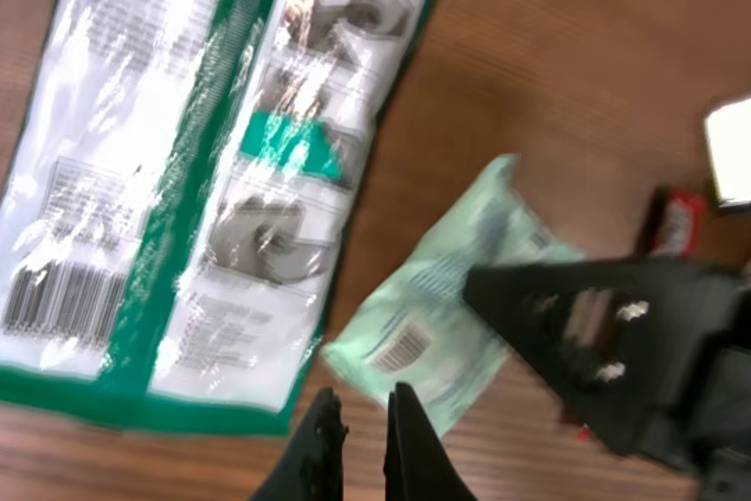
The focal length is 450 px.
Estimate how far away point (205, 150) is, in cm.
17.9
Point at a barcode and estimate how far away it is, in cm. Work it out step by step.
Position in the image: (64, 299)
Opposite edges: (57, 337), (70, 263)
Apparent span = sqrt((70 - 57)^2 + (337 - 263)^2) = 75 px
True span: about 3.0 cm
Depth = focal length * true span / apparent span = 450 * 3.0 / 75 = 18.0 cm
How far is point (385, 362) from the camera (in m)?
0.206
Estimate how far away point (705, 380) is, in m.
0.132
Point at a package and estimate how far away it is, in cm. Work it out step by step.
Position in the image: (138, 326)
Opposite edges: (20, 141), (336, 248)
Apparent span = sqrt((336 - 20)^2 + (248 - 141)^2) = 334 px
True span: about 12.5 cm
Depth = focal length * true span / apparent span = 450 * 12.5 / 334 = 16.8 cm
